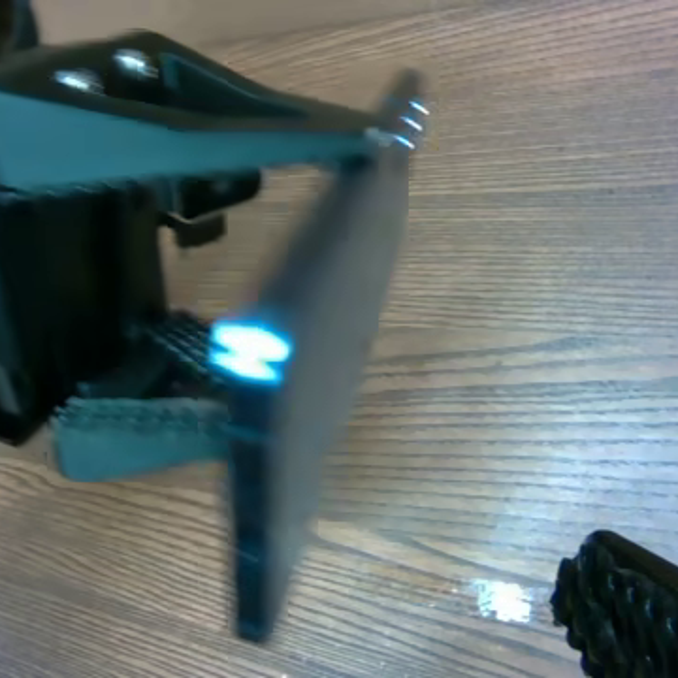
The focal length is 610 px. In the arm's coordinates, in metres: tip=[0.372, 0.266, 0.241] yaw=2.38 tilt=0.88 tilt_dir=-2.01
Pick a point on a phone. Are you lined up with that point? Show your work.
Phone: pixel (317, 339)
Where the gripper would land if lowered vertically: (281, 560)
Offset right in the image ≈ 0.011 m
Offset up in the image ≈ 0.031 m
Image right, in the arm's axes = (cos(yaw), sin(yaw)) = (cos(2.38), sin(2.38)) = (-0.724, 0.690)
Image up, in the arm's axes = (-sin(yaw), cos(yaw)) = (-0.690, -0.724)
Move = offset right × image right + offset up × image up = 0.011 × (-0.724, 0.690) + 0.031 × (-0.690, -0.724) = (-0.029, -0.015) m
Target = tip + move = (0.372, 0.266) + (-0.029, -0.015) = (0.343, 0.251) m
Distance to move = √((-0.029)² + (-0.015)²) = 0.033 m
Lined up (within 0.02 m)? 0.033 ≥ 0.02, so no
